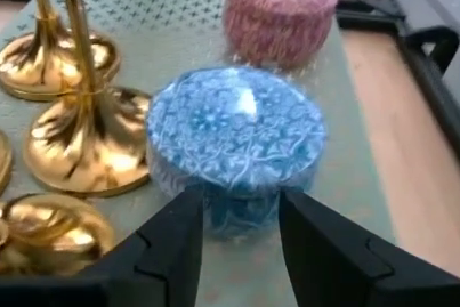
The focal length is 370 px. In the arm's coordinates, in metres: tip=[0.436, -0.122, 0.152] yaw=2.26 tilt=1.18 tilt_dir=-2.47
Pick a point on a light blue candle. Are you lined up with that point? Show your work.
Light blue candle: pixel (235, 147)
Where the gripper would land, going straight down: (246, 202)
Gap right in the image ~ -0.003 m
Gap up in the image ~ 0.019 m
Image right, in the arm's axes = (cos(yaw), sin(yaw)) = (cos(2.26), sin(2.26)) = (-0.636, 0.772)
Image up, in the arm's axes = (-sin(yaw), cos(yaw)) = (-0.772, -0.636)
Move = gap right * image right + gap up * image up = -0.003 * (-0.636, 0.772) + 0.019 * (-0.772, -0.636) = (-0.013, -0.014) m
New position = tip + move = (0.436, -0.122) + (-0.013, -0.014) = (0.423, -0.136) m
Length of the move = sqrt((-0.013)**2 + (-0.014)**2) = 0.019 m
Lined up (within 0.02 m)? 0.019 < 0.02, so yes
